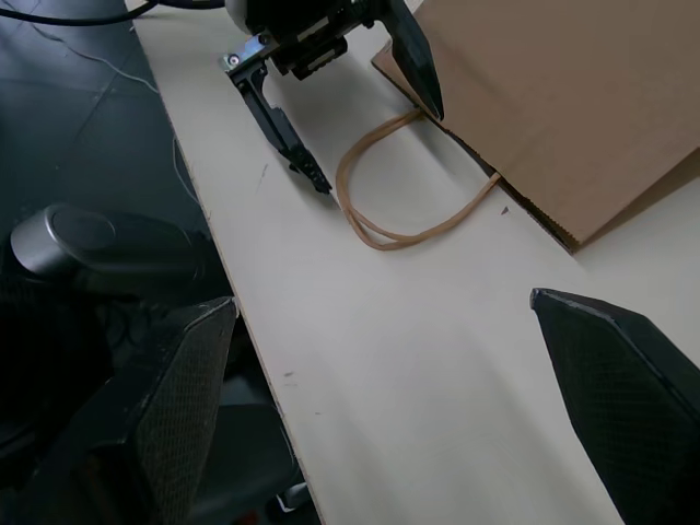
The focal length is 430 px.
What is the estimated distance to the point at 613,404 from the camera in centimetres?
7.2

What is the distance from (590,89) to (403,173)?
0.111m

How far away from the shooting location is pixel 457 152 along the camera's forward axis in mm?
272

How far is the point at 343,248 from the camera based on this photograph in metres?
0.249

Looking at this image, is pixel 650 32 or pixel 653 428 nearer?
pixel 653 428

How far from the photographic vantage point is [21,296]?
1.073 feet

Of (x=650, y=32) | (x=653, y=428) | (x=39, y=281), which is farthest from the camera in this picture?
(x=39, y=281)

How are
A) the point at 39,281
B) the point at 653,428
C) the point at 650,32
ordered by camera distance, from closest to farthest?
the point at 653,428 → the point at 650,32 → the point at 39,281

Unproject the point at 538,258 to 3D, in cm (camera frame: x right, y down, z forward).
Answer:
(10.7, -0.2, 23.6)

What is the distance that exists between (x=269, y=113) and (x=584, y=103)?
0.567 feet

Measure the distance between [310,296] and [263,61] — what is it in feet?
0.424

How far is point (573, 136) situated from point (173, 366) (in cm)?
24.3

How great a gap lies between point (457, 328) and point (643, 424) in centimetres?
15.8

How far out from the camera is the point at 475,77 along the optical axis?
271mm

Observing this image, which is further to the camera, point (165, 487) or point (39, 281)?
point (39, 281)

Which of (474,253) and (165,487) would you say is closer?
(165,487)

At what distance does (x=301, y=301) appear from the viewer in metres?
0.238

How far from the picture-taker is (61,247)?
34.2cm

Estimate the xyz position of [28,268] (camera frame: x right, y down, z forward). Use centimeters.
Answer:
(-25.0, 0.5, 33.9)

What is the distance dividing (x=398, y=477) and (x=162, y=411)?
160 mm

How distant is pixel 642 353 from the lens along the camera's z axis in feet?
0.217

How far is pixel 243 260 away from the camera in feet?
0.820

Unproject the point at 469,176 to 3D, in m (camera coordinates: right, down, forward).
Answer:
(0.077, -0.052, 0.264)
